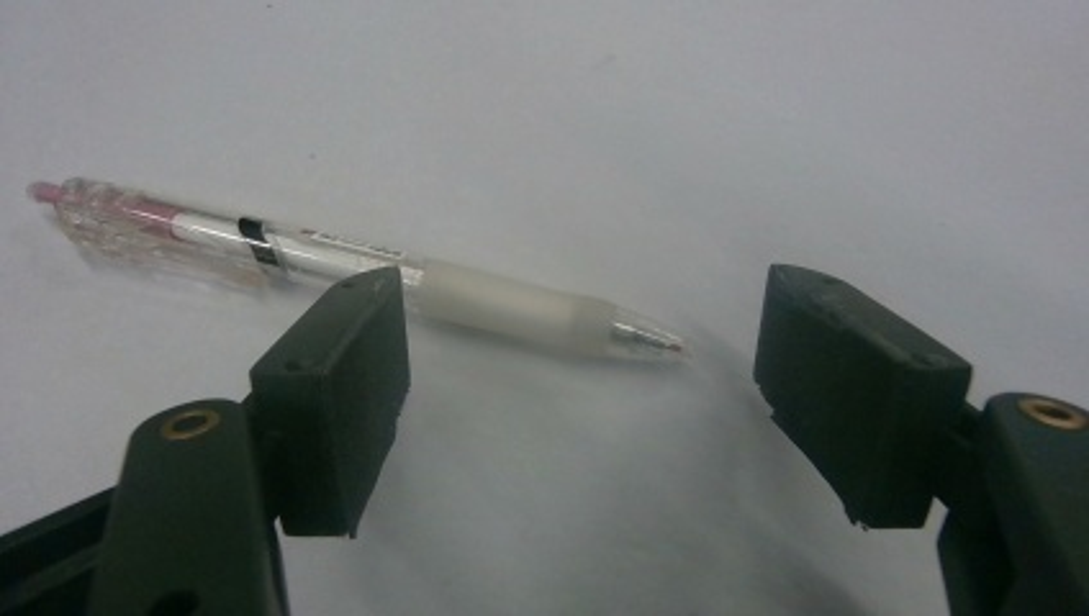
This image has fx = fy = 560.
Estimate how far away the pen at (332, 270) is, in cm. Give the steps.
Real size: about 14.3 cm
Edge pixels: (54, 207), (687, 352)
Size in the image = sqrt((687 - 54)^2 + (352 - 207)^2) = 649 px
Distance = focal length * real size / size in the image = 560 * 14.3 / 649 = 12.3 cm
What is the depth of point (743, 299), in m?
0.123
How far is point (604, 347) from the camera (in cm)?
11.3
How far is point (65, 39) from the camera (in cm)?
16.0
